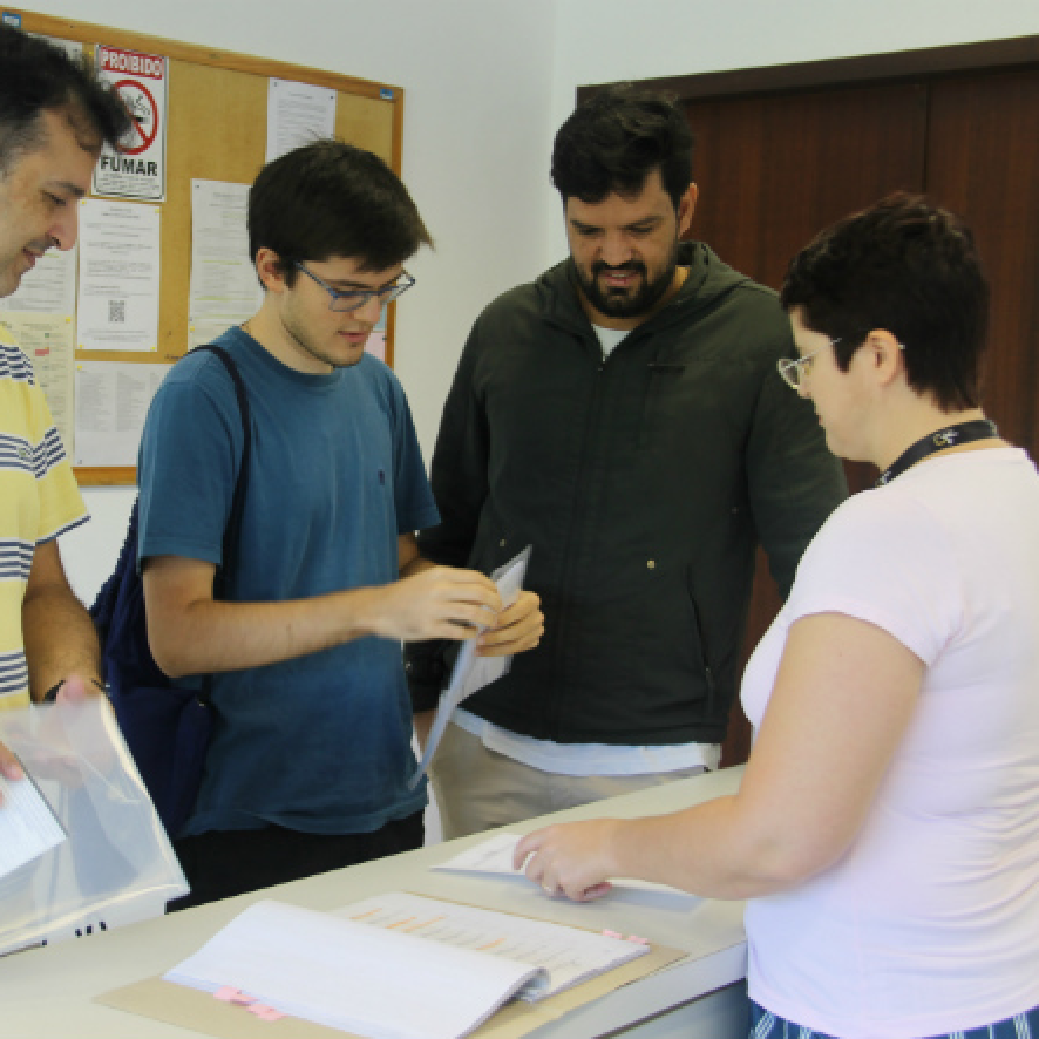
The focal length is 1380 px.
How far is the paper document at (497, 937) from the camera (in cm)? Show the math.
Opposite edges: (334, 911), (607, 971)
Real size ≈ 27.1 cm
Size in pixels = √((607 − 334)² + (971 − 911)²) = 280 px
Depth = focal length × real size ÷ size in pixels = 1380 × 27.1 ÷ 280 = 133.6 cm
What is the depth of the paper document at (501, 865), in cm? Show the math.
Opposite edges: (451, 858), (701, 898)
Real size ≈ 28.7 cm
Size in pixels = √((701 − 451)² + (898 − 858)²) = 253 px
Depth = focal length × real size ÷ size in pixels = 1380 × 28.7 ÷ 253 = 156.5 cm
